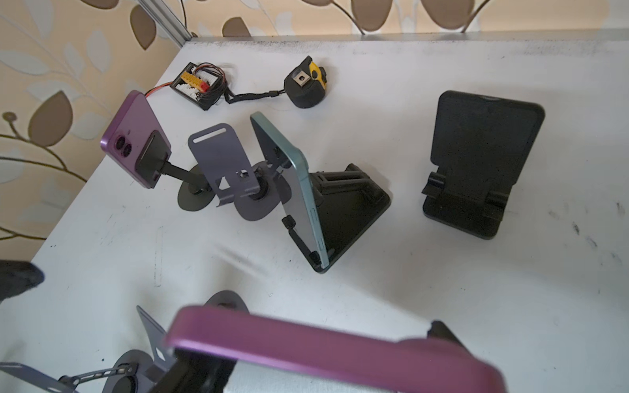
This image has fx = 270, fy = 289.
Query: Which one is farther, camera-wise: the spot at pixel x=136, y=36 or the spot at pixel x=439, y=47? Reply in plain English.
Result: Of the pair the spot at pixel x=136, y=36 and the spot at pixel x=439, y=47, the one farther out is the spot at pixel x=136, y=36.
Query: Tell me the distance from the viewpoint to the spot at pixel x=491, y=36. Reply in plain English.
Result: The distance from the camera to the spot at pixel x=491, y=36 is 0.338 metres.
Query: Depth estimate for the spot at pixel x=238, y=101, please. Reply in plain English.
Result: Measured from the camera, the spot at pixel x=238, y=101 is 0.487 metres away.
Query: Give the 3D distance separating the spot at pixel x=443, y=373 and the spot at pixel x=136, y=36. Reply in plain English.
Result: The distance separating the spot at pixel x=443, y=373 and the spot at pixel x=136, y=36 is roughly 0.842 metres.
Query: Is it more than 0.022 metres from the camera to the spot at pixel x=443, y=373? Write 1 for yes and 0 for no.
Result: 1
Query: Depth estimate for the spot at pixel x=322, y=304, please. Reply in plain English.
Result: From the viewpoint of this photo, the spot at pixel x=322, y=304 is 0.288 metres away.
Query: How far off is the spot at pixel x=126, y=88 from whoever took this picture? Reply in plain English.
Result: From where the picture was taken, the spot at pixel x=126, y=88 is about 0.660 metres away.
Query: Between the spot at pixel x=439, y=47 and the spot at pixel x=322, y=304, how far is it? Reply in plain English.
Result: Measured in 3D, the distance from the spot at pixel x=322, y=304 to the spot at pixel x=439, y=47 is 0.353 metres.
